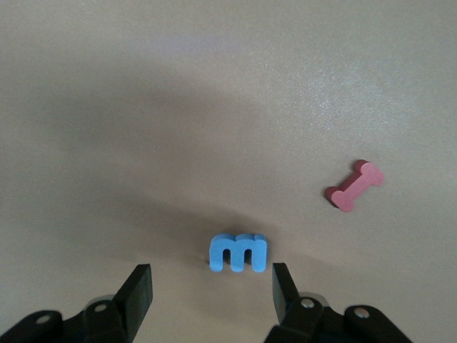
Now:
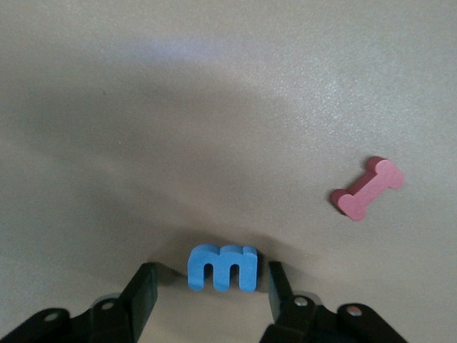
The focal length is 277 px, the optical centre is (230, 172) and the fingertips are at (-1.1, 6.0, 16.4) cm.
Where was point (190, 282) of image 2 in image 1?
[211, 264]
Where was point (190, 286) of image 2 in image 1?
[211, 267]
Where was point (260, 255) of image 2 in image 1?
[268, 241]
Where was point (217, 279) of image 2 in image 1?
[234, 261]
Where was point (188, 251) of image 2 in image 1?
[210, 239]
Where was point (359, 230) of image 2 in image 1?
[349, 219]
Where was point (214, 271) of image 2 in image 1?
[231, 255]
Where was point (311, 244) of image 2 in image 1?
[310, 232]
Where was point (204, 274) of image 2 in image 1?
[223, 258]
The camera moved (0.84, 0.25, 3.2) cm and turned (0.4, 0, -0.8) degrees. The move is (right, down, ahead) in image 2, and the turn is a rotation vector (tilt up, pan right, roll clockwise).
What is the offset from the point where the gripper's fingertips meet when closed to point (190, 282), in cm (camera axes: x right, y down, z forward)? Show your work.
Same point in image 1: (211, 264)
Lens distortion: small
Corrected for the turn = (211, 264) rotated by (-0.4, 0, 0.8) degrees = (210, 266)
Parallax in x = 210 - 190 = 20 px
Pixels from centre = 210 - 230 = -20 px
Depth = (focal length * move right - pixels from centre * move ahead) / parallax = (277 * 0.84 - (-20) * 3.2) / 20 = (232.68 - (-64)) / 20 = 296.68 / 20 = 14.8 cm
Right of the camera = (x - centre x) * depth / focal length = (190 - 230) * 14.8 / 277 = -2.1 cm
Down from the camera = (y - centre y) * depth / focal length = (282 - 172) * 14.8 / 277 = 5.9 cm
Offset = (right, down, depth) - fingertips = (-2.1, 5.9, 14.8) - (-1.1, 6.0, 16.4) = (-1.0, -0.1, -1.6) cm
Between the fingers? yes
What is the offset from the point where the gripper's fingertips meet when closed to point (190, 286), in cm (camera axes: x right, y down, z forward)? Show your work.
Same point in image 1: (211, 267)
Lens distortion: small
Corrected for the turn = (211, 267) rotated by (-0.4, 0, 0.8) degrees = (210, 269)
Parallax in x = 210 - 190 = 20 px
Pixels from centre = 210 - 230 = -20 px
Depth = (focal length * move right - pixels from centre * move ahead) / parallax = (277 * 0.84 - (-20) * 3.2) / 20 = (232.68 - (-64)) / 20 = 296.68 / 20 = 14.8 cm
Right of the camera = (x - centre x) * depth / focal length = (190 - 230) * 14.8 / 277 = -2.1 cm
Down from the camera = (y - centre y) * depth / focal length = (286 - 172) * 14.8 / 277 = 6.1 cm
Offset = (right, down, depth) - fingertips = (-2.1, 6.1, 14.8) - (-1.1, 6.0, 16.4) = (-1.0, 0.1, -1.6) cm
Between the fingers? yes
